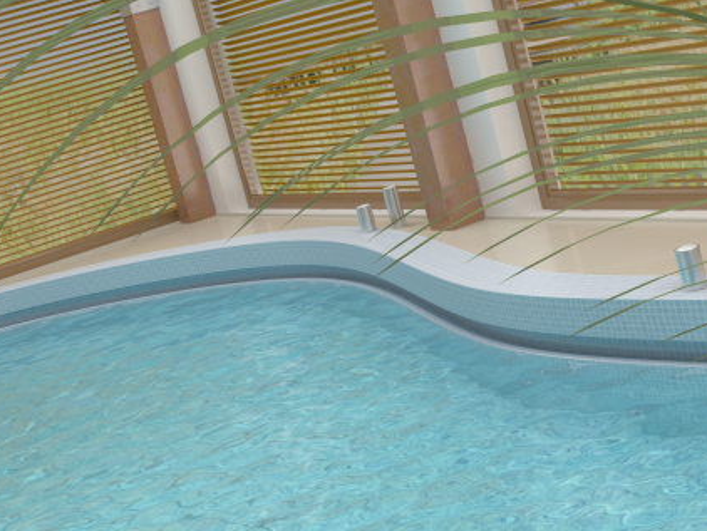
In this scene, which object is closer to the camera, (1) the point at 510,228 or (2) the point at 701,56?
(2) the point at 701,56

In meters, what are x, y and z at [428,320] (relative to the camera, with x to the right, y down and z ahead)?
(0.46, 0.35, 9.37)

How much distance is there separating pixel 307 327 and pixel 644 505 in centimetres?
471

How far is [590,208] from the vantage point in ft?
33.4

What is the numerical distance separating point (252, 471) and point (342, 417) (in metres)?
0.71

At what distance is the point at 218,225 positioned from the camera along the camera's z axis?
14.5m

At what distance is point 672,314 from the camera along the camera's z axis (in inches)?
279

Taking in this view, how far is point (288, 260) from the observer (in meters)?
11.9

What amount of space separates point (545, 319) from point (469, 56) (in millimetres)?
3138

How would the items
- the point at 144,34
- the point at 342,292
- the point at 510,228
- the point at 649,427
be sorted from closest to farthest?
the point at 649,427 < the point at 510,228 < the point at 342,292 < the point at 144,34

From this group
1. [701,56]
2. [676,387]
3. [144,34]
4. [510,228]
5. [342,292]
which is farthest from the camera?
[144,34]

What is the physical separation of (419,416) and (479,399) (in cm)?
31

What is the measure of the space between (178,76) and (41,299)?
9.92ft

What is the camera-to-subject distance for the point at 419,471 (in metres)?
6.58

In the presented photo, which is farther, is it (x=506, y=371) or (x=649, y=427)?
(x=506, y=371)

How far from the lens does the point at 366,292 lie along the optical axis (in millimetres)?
10732

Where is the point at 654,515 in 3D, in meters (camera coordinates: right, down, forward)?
(1.07, 0.90, 5.48)

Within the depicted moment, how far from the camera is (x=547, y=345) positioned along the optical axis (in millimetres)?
8042

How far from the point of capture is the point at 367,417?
760 centimetres

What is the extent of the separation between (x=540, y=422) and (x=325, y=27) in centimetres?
692

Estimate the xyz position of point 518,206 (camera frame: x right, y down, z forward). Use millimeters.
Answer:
(1140, -408, 10564)

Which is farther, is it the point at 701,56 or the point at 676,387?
the point at 676,387

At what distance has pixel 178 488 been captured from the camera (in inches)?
284
